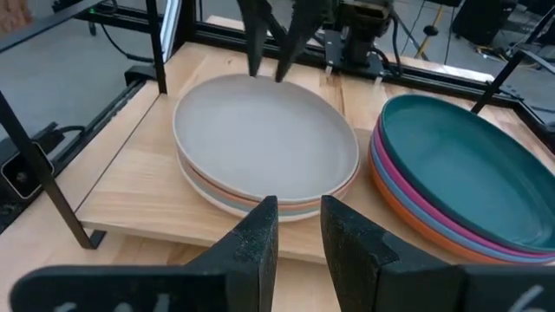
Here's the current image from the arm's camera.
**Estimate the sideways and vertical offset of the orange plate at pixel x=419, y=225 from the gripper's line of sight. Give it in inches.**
right: 4.5, down: 3.4

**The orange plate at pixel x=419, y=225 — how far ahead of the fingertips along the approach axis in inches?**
4.5

